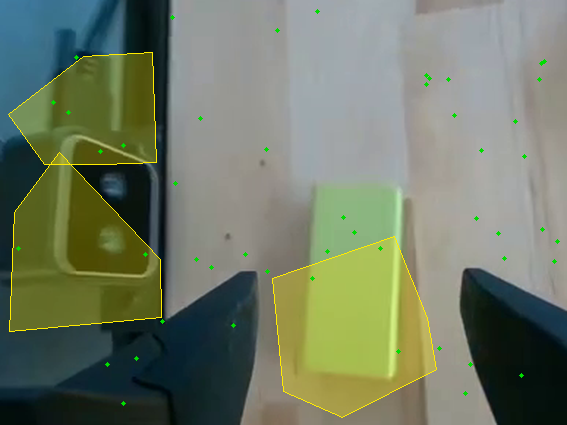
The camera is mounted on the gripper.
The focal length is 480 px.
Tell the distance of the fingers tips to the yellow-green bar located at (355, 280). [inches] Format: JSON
{"estimate_in": 1.6}
